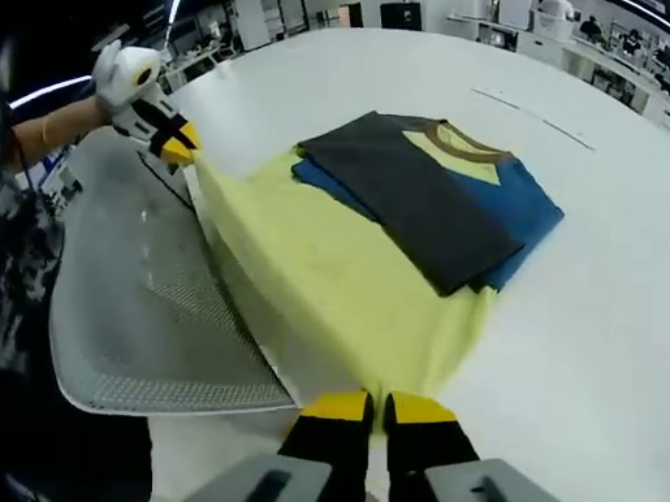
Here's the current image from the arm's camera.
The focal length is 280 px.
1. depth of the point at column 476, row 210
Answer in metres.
Somewhere near 0.254 m.
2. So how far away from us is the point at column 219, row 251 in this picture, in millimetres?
Maybe 308 mm.
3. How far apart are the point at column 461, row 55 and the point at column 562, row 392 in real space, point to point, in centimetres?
Best guess: 91.2 cm.
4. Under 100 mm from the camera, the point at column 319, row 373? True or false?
false
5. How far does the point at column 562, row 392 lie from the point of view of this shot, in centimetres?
14.0 cm, roughly.
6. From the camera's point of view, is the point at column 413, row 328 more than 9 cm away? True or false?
true
